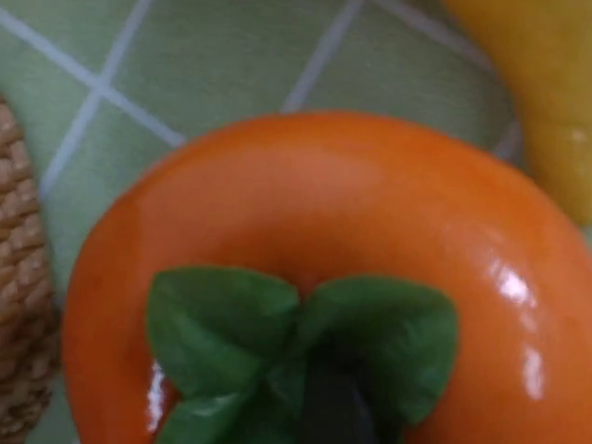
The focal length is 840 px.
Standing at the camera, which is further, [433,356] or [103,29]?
[103,29]

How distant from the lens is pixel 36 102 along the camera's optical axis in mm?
182

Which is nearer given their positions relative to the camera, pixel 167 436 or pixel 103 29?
pixel 167 436

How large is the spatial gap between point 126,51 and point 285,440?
10.1 cm

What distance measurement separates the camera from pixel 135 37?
6.98 inches

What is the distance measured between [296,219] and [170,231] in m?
0.02

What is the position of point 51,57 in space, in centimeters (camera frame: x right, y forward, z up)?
(-5.3, 18.1, 3.6)

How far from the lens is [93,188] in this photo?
17.9cm

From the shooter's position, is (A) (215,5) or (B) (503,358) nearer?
(B) (503,358)

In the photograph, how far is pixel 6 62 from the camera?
182 mm

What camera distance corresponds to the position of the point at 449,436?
0.352ft

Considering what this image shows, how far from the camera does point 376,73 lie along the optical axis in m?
0.16

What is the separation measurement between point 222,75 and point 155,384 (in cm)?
7.9

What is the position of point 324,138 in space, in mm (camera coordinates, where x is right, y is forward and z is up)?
(4, 114, 11)

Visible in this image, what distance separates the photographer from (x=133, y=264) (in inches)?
4.60

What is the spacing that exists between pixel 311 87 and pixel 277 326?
0.08 metres

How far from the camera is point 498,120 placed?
0.511 ft

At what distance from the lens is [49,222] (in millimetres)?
181

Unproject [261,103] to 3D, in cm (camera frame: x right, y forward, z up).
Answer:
(-0.7, 17.1, 2.4)

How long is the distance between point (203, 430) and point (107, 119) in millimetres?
91
